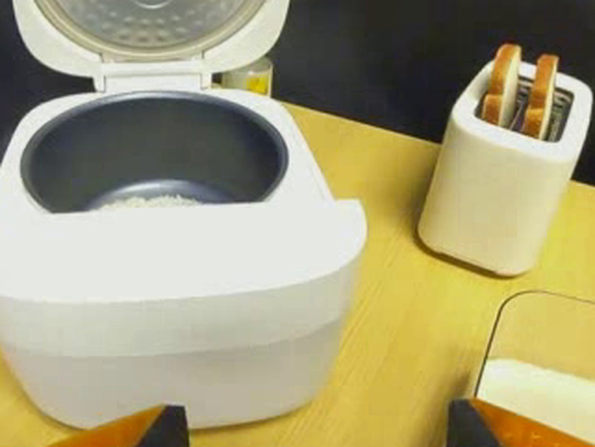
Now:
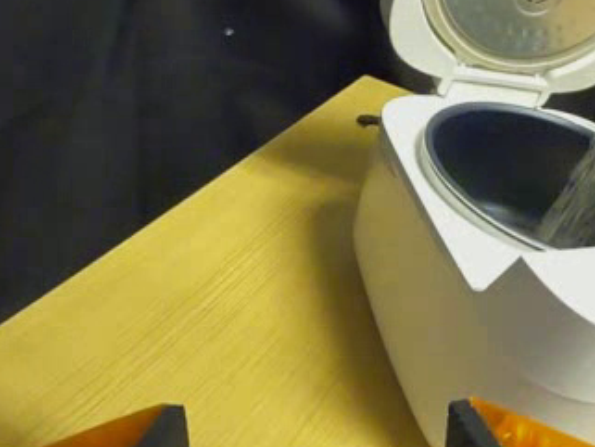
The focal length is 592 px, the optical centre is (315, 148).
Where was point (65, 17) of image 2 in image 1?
out of view
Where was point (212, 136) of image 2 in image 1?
hidden
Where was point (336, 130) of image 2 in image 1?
hidden
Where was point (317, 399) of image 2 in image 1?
out of view
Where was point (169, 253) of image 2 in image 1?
out of view
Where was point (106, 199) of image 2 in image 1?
out of view
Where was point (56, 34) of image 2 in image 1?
out of view
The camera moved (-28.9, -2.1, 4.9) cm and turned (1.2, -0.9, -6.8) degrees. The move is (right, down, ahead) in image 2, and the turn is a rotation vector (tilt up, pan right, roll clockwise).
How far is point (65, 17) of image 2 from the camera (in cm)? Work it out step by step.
Same point in image 1: out of view, so can't triangulate
Estimated depth ≈ 80.5 cm
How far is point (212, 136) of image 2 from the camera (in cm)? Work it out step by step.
Same point in image 1: hidden, so can't triangulate
Estimated depth ≈ 102.2 cm
